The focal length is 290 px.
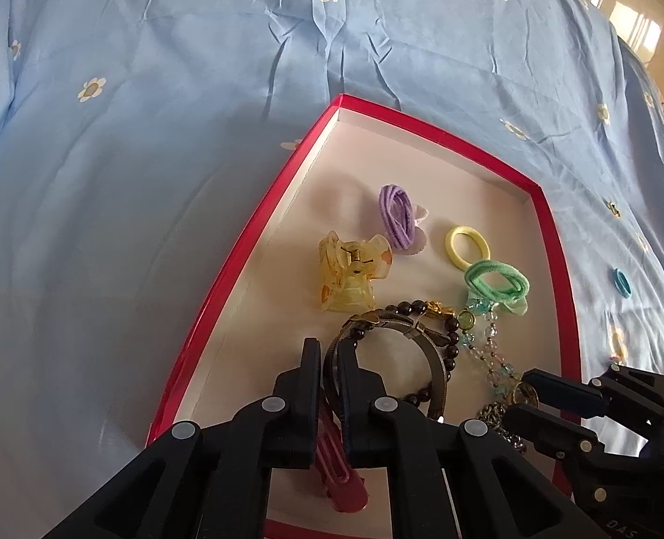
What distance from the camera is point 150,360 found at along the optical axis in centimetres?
11.4

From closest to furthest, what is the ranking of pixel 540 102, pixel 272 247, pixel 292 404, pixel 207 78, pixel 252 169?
pixel 292 404
pixel 272 247
pixel 252 169
pixel 207 78
pixel 540 102

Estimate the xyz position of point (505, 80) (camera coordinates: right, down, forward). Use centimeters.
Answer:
(27.8, -30.2, 33.2)

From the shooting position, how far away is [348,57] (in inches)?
11.95

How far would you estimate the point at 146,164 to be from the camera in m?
0.189

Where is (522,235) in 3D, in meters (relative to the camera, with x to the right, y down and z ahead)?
(0.166, -0.030, 0.214)

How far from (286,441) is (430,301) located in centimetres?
11.4

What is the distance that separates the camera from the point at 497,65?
1.067 feet

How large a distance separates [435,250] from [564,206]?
0.212 metres

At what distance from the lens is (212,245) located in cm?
15.3

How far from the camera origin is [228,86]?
0.882 feet

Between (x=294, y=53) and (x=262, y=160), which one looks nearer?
(x=262, y=160)

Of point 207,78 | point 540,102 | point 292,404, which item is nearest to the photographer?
point 292,404

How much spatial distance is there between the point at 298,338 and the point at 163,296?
7.3cm

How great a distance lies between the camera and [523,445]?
12.0 centimetres

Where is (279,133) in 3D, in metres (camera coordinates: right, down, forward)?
(-0.046, -0.120, 0.235)

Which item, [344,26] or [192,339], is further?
[344,26]

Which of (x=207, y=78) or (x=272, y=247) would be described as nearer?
(x=272, y=247)

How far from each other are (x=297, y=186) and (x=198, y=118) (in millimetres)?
150

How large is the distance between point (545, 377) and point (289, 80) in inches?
14.17

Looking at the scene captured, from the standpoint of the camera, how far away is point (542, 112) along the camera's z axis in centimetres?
34.2

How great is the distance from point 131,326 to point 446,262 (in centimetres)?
18.7

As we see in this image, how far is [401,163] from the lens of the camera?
224mm
